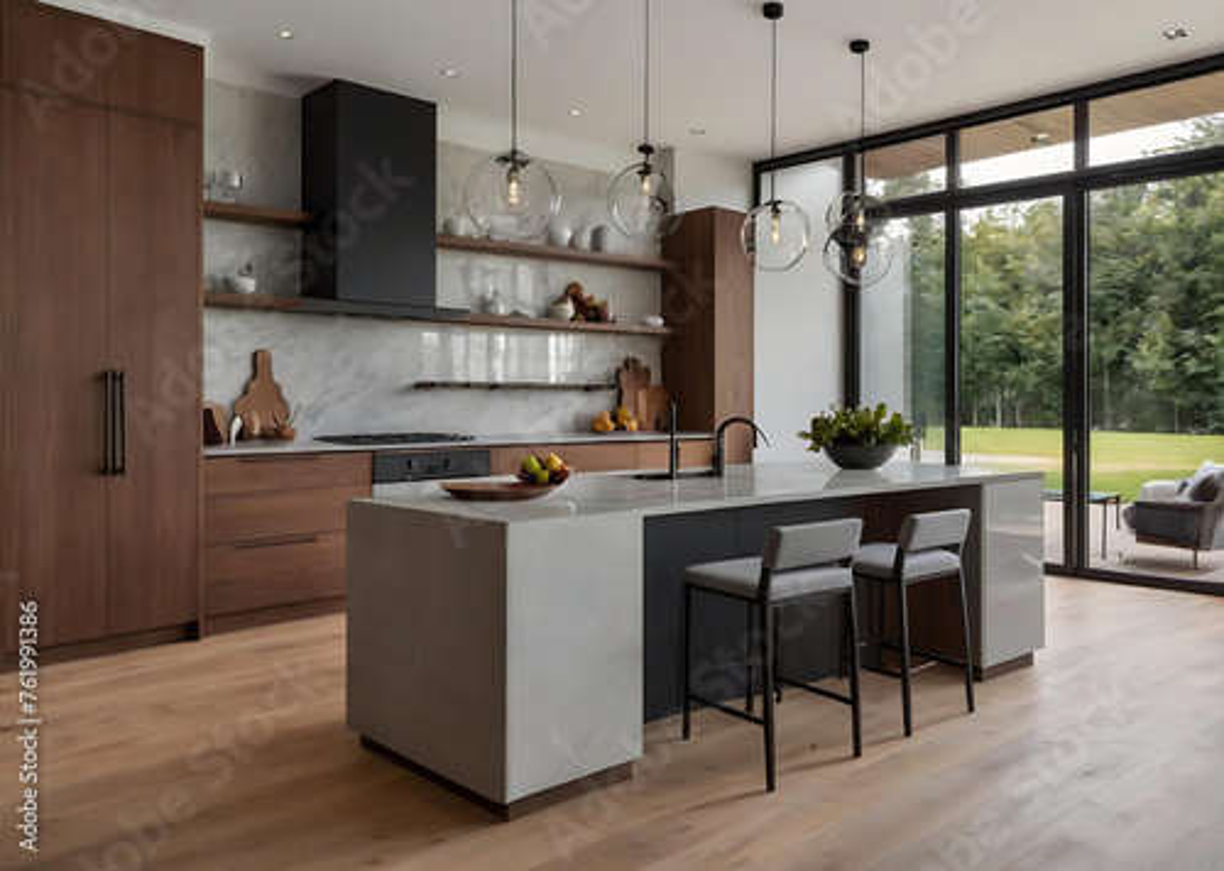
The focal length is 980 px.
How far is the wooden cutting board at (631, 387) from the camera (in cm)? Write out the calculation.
Edge pixels: (633, 356), (633, 414)
Physical size ~ 40.9 cm
Size in the image = 414 - 356 = 58 px
Distance from the camera = focal length * physical size / size in the image = 980 * 40.9 / 58 = 691.1 cm
